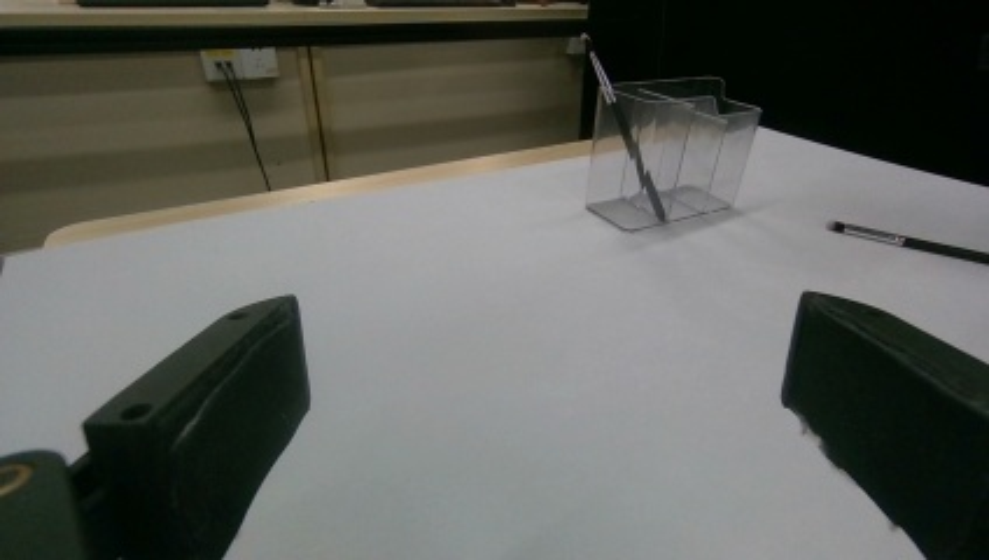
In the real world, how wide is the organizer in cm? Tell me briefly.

The estimated width of the organizer is 13.0 centimeters.

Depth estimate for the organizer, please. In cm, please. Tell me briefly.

The organizer sits 36.9 centimeters from the camera.

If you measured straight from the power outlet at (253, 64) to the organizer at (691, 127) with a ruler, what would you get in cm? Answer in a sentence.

A straight line from the power outlet at (253, 64) to the organizer at (691, 127) would be 125.8 centimeters long.

